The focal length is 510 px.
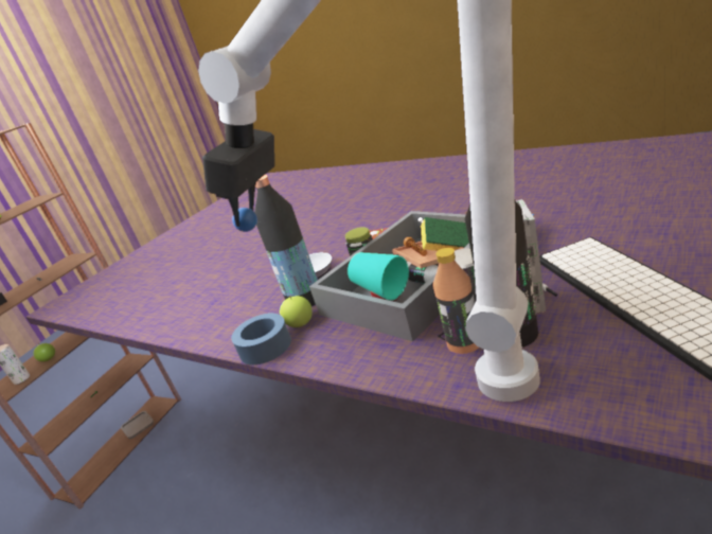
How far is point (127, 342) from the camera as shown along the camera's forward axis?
1.302 metres

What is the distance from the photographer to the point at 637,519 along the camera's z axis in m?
1.283

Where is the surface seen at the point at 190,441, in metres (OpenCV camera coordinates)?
(-0.647, 0.680, 1.988)

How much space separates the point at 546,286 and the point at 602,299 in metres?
0.110

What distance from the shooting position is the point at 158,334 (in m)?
1.265

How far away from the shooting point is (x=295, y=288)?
45.39 inches

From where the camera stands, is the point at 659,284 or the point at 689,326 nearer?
the point at 689,326

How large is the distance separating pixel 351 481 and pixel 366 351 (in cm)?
82.4

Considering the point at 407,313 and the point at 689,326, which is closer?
the point at 689,326

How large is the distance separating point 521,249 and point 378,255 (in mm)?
299

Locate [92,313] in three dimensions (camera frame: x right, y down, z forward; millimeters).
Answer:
(-776, 136, 1498)

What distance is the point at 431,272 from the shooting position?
1.089m

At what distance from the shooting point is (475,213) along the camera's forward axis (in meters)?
0.655

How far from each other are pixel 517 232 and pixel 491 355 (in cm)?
18.9

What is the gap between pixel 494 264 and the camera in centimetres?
67.5

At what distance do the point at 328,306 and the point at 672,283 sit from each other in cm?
63.8

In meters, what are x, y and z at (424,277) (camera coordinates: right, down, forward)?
(0.146, 0.022, 1.098)

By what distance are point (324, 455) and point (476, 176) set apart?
1369 millimetres

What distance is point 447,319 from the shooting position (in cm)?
86.9

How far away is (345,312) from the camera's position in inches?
41.80
